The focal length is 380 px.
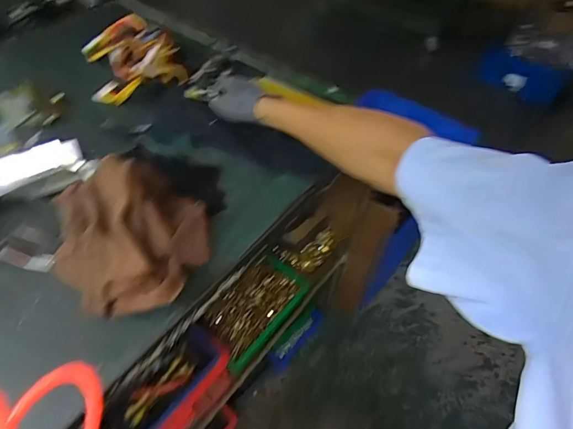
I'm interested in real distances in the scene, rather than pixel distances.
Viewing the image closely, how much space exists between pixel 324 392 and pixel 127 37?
101.5 cm

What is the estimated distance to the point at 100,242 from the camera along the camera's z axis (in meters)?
0.44

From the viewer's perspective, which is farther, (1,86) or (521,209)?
(1,86)

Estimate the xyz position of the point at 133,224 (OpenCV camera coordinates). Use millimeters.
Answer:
(-179, 12, 443)

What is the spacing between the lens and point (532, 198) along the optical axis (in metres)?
0.25

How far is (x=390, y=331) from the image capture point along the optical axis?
3.973 ft

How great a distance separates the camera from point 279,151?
2.141 ft

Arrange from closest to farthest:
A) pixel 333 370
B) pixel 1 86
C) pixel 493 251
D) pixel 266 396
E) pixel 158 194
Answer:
1. pixel 493 251
2. pixel 158 194
3. pixel 1 86
4. pixel 266 396
5. pixel 333 370

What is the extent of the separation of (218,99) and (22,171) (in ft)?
1.06

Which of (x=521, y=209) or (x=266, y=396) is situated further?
(x=266, y=396)

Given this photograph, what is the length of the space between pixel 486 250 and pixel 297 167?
0.41m

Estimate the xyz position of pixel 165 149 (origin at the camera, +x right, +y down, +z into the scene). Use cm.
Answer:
(-19.3, -10.5, 60.8)

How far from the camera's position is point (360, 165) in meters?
0.44

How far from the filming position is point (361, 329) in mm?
1206

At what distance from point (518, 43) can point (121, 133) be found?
234.1cm

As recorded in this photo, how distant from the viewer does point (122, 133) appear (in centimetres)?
62.3

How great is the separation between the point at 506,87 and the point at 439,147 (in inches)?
94.07

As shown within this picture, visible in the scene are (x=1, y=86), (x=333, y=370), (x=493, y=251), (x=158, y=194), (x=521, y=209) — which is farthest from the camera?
(x=333, y=370)

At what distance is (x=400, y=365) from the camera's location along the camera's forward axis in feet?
3.83

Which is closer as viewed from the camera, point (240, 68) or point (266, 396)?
point (240, 68)

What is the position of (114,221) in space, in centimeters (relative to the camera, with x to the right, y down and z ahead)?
(-20.1, 0.8, 44.3)

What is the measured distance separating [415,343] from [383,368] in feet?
0.44

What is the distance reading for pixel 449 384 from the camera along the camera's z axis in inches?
45.09
